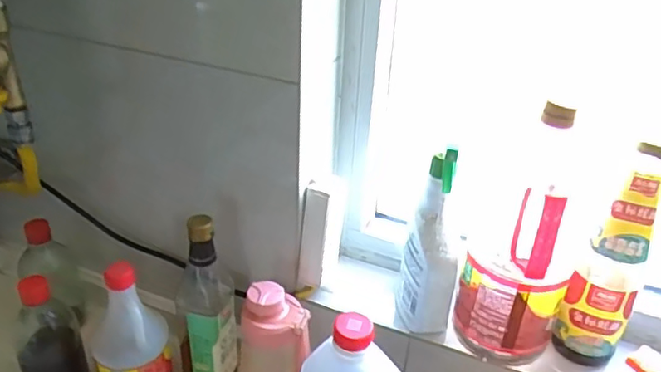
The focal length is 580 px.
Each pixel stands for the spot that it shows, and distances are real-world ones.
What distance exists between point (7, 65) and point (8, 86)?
26 mm

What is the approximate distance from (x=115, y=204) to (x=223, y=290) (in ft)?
0.75

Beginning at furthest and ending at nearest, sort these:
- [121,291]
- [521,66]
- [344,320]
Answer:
1. [521,66]
2. [121,291]
3. [344,320]

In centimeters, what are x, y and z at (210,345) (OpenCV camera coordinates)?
(-14.9, 19.8, 71.7)

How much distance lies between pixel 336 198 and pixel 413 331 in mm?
182

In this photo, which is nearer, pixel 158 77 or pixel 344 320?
pixel 344 320

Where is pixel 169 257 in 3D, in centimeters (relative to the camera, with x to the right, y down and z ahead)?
(-23.6, 10.6, 84.8)

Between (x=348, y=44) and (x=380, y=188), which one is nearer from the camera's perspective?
(x=348, y=44)

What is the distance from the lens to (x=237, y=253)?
740mm

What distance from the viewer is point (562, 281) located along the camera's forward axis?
2.005 feet

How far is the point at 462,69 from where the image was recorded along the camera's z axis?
73.2 centimetres

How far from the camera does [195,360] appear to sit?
73.8 centimetres

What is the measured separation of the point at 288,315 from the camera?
65.1 centimetres

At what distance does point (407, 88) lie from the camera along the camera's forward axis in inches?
29.12

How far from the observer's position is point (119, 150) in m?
0.81

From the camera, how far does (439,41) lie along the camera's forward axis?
721 millimetres

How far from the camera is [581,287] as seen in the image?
2.054 ft

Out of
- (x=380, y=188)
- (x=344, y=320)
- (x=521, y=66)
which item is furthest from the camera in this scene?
(x=380, y=188)

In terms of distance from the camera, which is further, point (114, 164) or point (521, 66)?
point (114, 164)

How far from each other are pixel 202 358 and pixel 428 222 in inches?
13.26

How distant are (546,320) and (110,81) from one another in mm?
611

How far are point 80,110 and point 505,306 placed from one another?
1.873ft

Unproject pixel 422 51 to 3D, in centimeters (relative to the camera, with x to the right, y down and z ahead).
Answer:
(11.5, -16.9, 72.5)
